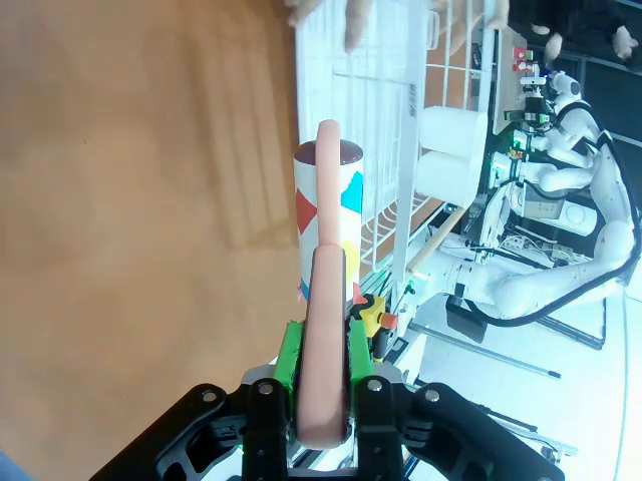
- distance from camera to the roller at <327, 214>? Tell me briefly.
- 7.0 inches from the camera.
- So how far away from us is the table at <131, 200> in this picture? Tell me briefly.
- About 10.4 inches from the camera.
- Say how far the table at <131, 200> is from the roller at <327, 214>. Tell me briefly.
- roughly 7.0 inches
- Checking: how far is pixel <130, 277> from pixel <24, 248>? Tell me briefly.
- Around 3.9 inches, point to point.
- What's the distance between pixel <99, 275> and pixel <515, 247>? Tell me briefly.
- Around 194.5 inches, point to point.
